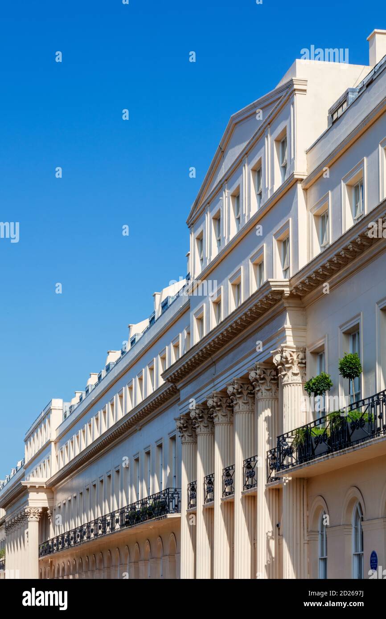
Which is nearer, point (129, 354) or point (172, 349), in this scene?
point (172, 349)

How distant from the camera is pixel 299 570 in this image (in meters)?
31.7

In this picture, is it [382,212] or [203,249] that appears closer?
[382,212]

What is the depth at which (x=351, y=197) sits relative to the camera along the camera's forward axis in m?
31.0

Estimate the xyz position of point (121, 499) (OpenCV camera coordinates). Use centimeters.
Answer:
(-418, 1110, 6138)

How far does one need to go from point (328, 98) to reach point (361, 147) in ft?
17.0

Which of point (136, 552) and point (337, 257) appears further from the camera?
point (136, 552)

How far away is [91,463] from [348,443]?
4755cm

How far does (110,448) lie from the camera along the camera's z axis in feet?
217

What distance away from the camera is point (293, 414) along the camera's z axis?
32.7m

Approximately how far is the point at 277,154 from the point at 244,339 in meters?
6.74

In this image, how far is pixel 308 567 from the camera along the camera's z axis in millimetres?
31656

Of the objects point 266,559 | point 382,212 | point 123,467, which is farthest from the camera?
point 123,467

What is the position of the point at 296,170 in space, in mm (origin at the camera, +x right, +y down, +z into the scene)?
(3357, -4497, 34031)

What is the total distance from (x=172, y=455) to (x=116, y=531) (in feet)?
24.7

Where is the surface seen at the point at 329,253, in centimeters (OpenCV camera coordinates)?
(389, -160, 2989)

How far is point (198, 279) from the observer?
1785 inches

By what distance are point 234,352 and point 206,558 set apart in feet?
28.1

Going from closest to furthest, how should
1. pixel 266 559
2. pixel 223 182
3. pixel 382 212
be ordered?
pixel 382 212
pixel 266 559
pixel 223 182

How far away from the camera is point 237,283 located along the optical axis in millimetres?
40406

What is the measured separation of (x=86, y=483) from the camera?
245ft

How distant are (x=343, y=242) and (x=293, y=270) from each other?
16.0 feet
